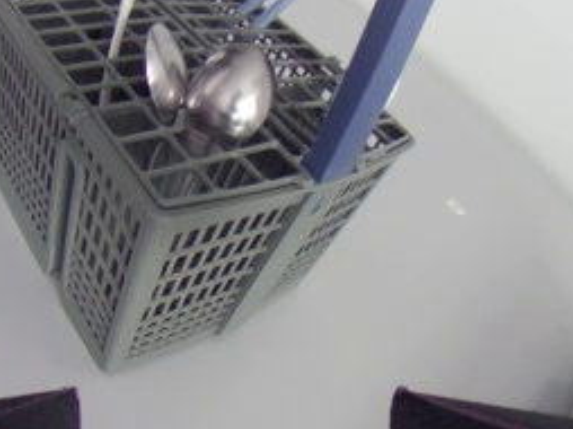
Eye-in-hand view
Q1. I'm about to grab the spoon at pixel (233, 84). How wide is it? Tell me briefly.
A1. Close to 30 millimeters.

